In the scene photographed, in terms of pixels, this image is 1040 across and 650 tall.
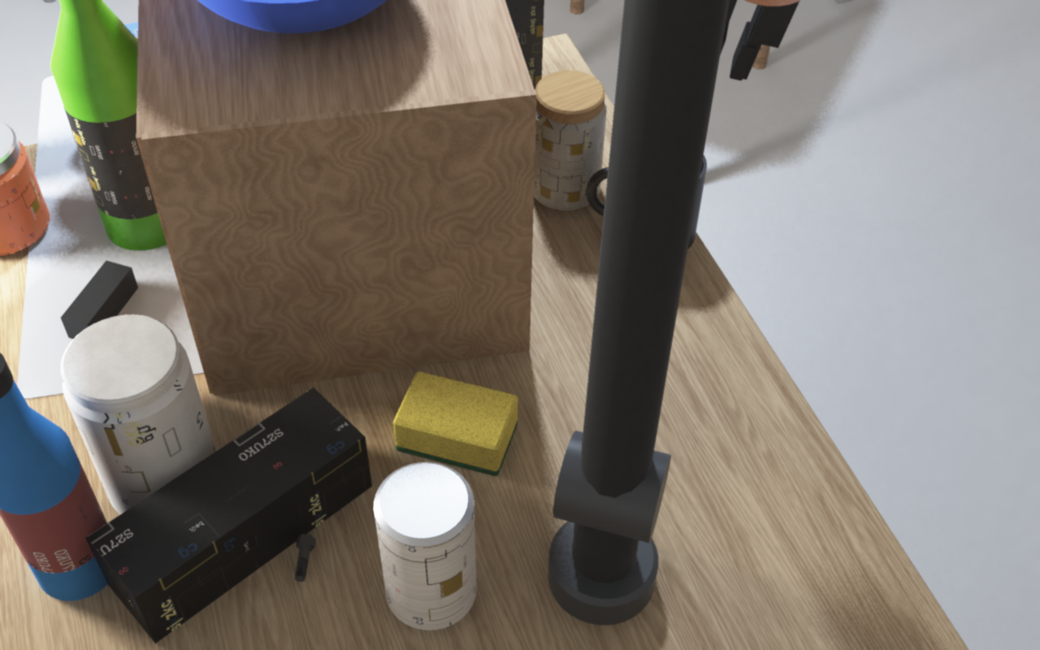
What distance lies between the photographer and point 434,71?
0.86 m

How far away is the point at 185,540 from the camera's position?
33.30 inches

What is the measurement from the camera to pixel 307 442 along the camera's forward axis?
2.959 feet

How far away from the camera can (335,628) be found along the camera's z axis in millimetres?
876

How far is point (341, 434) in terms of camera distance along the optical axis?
0.91 m

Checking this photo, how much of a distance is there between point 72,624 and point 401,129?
1.392 ft

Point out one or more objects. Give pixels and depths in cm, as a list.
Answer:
- box [231, 513]: 86.1 cm
- sponge [456, 423]: 95.1 cm

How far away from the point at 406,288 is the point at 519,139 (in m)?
0.16

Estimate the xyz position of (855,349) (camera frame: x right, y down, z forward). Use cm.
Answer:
(50.7, 3.7, 184.7)

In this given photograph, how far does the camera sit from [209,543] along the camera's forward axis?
0.84m

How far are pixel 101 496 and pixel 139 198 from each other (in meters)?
0.28

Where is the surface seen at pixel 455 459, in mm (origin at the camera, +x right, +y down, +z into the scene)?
(-51, 106, 962)

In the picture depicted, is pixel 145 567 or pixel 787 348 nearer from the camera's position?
pixel 145 567

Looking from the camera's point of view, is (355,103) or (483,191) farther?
(483,191)

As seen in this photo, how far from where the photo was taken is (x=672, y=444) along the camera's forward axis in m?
0.99

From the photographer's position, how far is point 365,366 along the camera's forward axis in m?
1.02

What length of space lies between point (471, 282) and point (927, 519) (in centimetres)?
94.5

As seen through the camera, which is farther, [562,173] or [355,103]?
[562,173]
